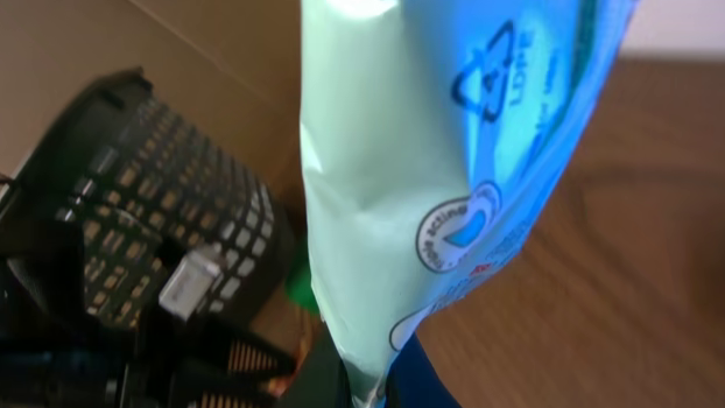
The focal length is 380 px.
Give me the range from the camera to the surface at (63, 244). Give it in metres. The camera is 0.247 metres from the surface at (63, 244).
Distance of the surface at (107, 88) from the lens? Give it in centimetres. The depth is 38.3 centimetres.
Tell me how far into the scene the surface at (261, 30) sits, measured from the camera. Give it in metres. Maybe 0.703 metres.
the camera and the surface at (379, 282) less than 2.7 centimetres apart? No
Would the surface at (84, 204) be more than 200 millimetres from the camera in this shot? Yes
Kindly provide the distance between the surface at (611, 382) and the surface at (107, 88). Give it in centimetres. It's about 47.5 centimetres.
